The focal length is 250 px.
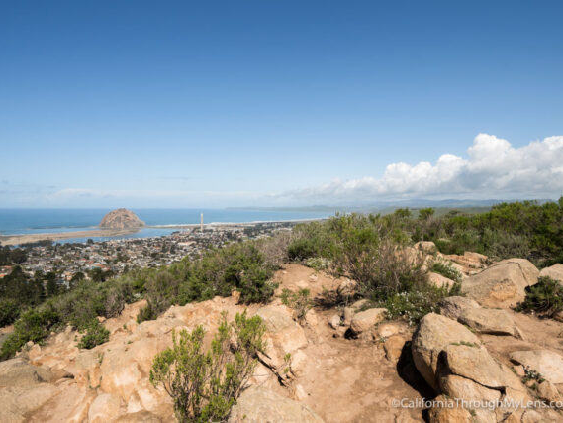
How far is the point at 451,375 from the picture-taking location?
3.76m

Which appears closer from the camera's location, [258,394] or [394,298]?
[258,394]

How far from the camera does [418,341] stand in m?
4.55

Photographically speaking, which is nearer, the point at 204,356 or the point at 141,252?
the point at 204,356

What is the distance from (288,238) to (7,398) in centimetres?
1137

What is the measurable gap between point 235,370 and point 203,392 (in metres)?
0.73

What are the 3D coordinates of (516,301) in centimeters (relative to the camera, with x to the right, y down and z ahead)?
(612, 237, 680)

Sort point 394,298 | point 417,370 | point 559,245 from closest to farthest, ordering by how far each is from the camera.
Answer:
point 417,370
point 394,298
point 559,245

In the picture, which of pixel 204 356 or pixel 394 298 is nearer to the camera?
pixel 204 356

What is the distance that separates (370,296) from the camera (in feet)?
24.2

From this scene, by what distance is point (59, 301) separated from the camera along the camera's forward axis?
11.7m

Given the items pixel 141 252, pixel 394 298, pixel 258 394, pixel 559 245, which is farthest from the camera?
pixel 141 252

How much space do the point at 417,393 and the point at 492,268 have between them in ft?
18.2

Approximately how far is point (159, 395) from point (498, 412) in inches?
212

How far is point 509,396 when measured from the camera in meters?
3.53

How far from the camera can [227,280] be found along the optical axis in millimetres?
10081

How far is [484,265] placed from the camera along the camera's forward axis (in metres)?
11.4

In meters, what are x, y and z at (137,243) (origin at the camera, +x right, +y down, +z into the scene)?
(-25.55, 5.73, 44.00)

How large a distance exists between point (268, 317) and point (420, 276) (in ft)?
14.2

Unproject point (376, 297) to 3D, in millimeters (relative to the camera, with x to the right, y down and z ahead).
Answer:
(2677, 2470, 7284)

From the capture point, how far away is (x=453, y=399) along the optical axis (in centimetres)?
359

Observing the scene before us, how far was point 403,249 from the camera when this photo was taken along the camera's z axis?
7.48 metres

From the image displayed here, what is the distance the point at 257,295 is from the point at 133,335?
3.76 metres
